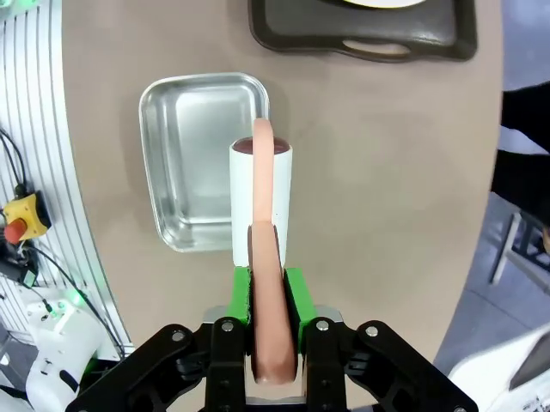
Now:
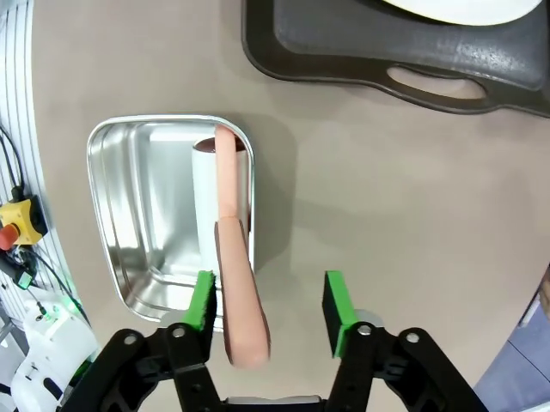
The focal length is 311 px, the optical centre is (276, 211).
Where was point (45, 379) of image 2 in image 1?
[61, 372]
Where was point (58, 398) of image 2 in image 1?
[74, 390]
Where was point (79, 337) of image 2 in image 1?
[86, 331]
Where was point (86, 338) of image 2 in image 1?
[92, 331]
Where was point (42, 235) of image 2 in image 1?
[47, 228]
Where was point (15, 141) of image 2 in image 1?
[16, 141]
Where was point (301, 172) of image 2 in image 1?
[291, 117]
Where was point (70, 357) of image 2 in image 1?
[81, 350]
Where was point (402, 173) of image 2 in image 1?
[361, 111]
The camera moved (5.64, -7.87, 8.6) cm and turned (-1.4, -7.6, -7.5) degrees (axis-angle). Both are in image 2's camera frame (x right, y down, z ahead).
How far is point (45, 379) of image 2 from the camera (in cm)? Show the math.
In image 1: (61, 372)
Lens distortion: too large to triangulate
Estimated depth: about 41.9 cm
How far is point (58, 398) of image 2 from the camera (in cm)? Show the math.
In image 1: (74, 390)
Lens distortion: too large to triangulate
Estimated depth: about 42.8 cm
